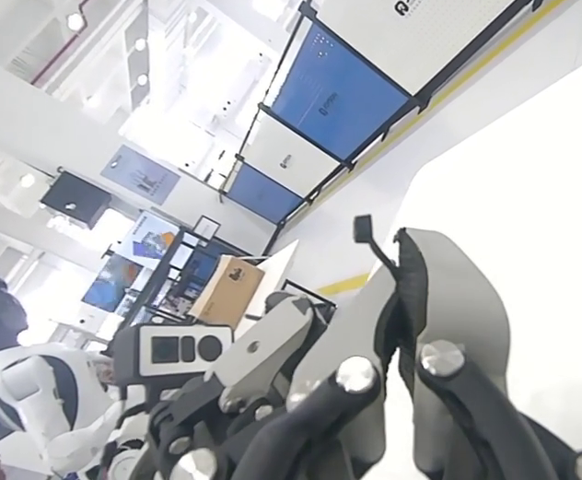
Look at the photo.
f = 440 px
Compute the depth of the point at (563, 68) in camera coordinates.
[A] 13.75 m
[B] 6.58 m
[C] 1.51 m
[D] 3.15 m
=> [C] 1.51 m
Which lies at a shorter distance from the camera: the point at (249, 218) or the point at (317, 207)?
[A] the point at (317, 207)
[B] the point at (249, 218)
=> [A] the point at (317, 207)
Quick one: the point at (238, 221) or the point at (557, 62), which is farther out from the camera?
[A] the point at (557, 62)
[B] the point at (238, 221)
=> [B] the point at (238, 221)
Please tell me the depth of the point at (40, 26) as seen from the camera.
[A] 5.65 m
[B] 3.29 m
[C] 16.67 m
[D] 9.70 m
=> [A] 5.65 m
